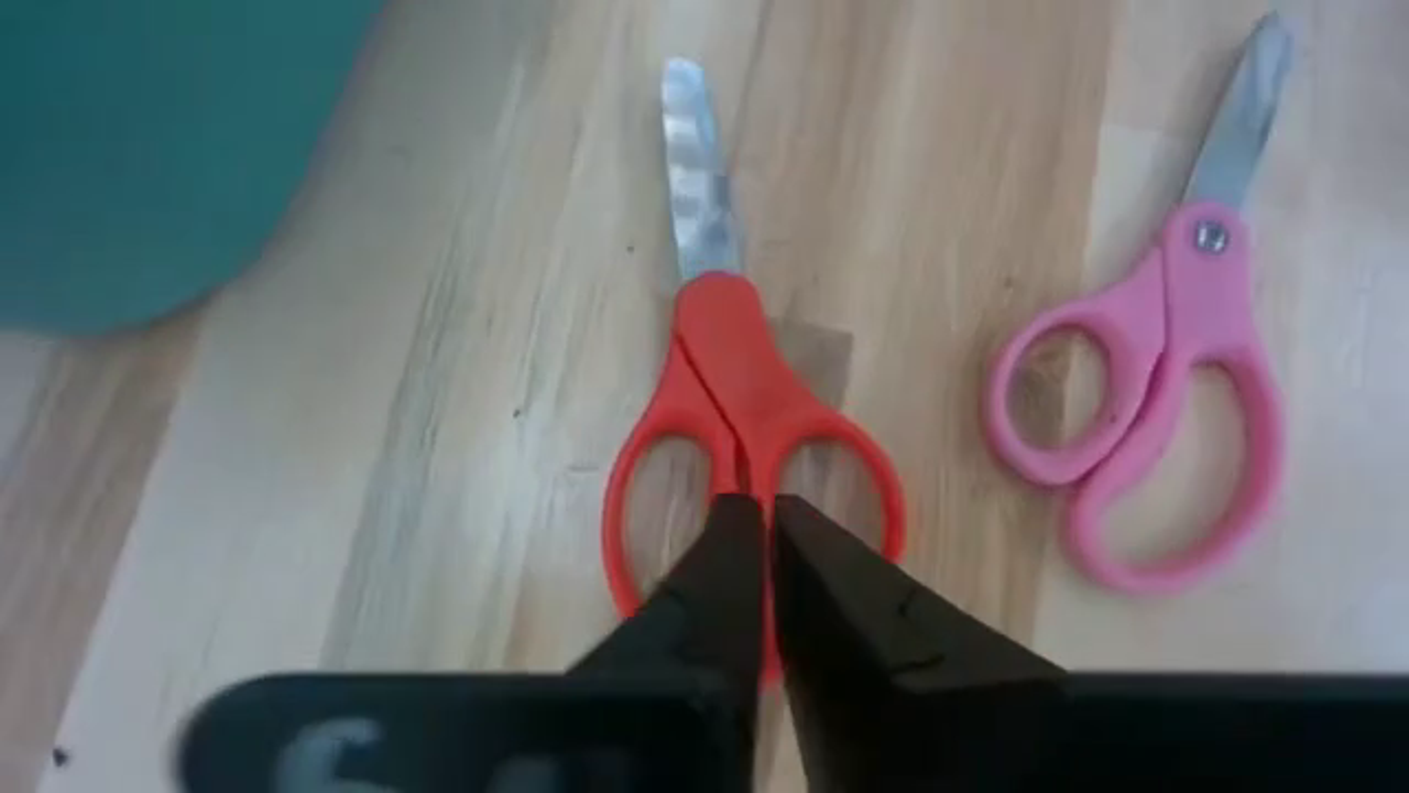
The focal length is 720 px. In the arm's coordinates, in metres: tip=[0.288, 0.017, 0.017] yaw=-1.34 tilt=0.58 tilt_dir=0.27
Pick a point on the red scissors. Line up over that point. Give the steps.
Red scissors: pixel (749, 386)
Going straight down, the gripper lands at: (766, 537)
Gap right in the picture ≈ -0.004 m
Gap up in the picture ≈ 0.028 m
Picture right, in the arm's axes = (cos(yaw), sin(yaw)) = (cos(-1.34), sin(-1.34)) = (0.229, -0.973)
Picture up, in the arm's axes = (-sin(yaw), cos(yaw)) = (0.973, 0.229)
Move = gap right * picture right + gap up * picture up = -0.004 * (0.229, -0.973) + 0.028 * (0.973, 0.229) = (0.026, 0.010) m
New position = tip + move = (0.288, 0.017) + (0.026, 0.010) = (0.314, 0.027) m
Length of the move = sqrt(0.026^2 + 0.010^2) = 0.028 m
Lined up before the move (within 0.02 m)? 0.028 >= 0.02, so no
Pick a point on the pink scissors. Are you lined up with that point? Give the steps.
Pink scissors: pixel (1145, 419)
Going straight down, the gripper lands at: (766, 537)
Gap right in the picture ≈ 0.074 m
Gap up in the picture ≈ 0.022 m
Picture right, in the arm's axes = (cos(yaw), sin(yaw)) = (cos(-1.34), sin(-1.34)) = (0.229, -0.973)
Picture up, in the arm's axes = (-sin(yaw), cos(yaw)) = (0.973, 0.229)
Move = gap right * picture right + gap up * picture up = 0.074 * (0.229, -0.973) + 0.022 * (0.973, 0.229) = (0.038, -0.067) m
New position = tip + move = (0.288, 0.017) + (0.038, -0.067) = (0.326, -0.050) m
Length of the move = sqrt(0.038^2 + (-0.067)^2) = 0.077 m
Lined up (within 0.02 m)? 0.077 >= 0.02, so no
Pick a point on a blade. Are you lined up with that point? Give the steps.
Blade: pixel (696, 177)
Going straight down, the gripper lands at: (766, 537)
Gap right in the picture ≈ -0.013 m
Gap up in the picture ≈ 0.072 m
Picture right, in the arm's axes = (cos(yaw), sin(yaw)) = (cos(-1.34), sin(-1.34)) = (0.229, -0.973)
Picture up, in the arm's axes = (-sin(yaw), cos(yaw)) = (0.973, 0.229)
Move = gap right * picture right + gap up * picture up = -0.013 * (0.229, -0.973) + 0.072 * (0.973, 0.229) = (0.067, 0.029) m
New position = tip + move = (0.288, 0.017) + (0.067, 0.029) = (0.355, 0.046) m
Length of the move = sqrt(0.067^2 + 0.029^2) = 0.073 m
Lined up (within 0.02 m)? 0.073 >= 0.02, so no
